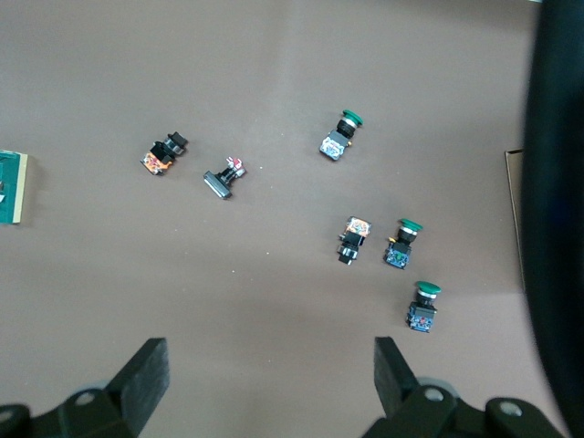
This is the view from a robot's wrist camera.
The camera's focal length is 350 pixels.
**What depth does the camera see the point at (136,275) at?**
0.61 m

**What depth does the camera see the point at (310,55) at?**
0.58 m

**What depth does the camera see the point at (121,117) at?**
0.60 m

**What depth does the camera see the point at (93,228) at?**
0.61 m

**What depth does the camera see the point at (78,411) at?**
0.10 m

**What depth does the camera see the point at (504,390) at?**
0.61 m

